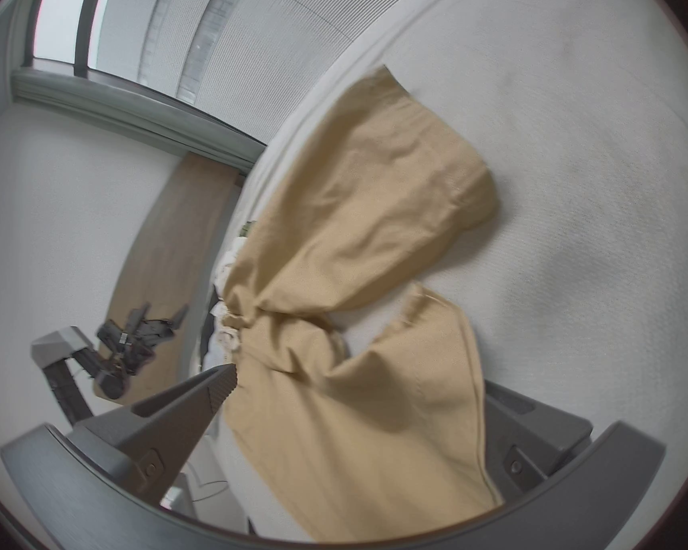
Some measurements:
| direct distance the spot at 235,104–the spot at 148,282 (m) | 1.11 |
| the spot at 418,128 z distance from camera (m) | 0.14 |
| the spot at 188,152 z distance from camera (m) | 1.02 |
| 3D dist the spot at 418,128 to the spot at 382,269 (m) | 0.12 |
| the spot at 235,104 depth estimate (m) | 0.90 |
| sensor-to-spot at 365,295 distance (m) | 0.14 |
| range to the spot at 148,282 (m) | 0.75 |
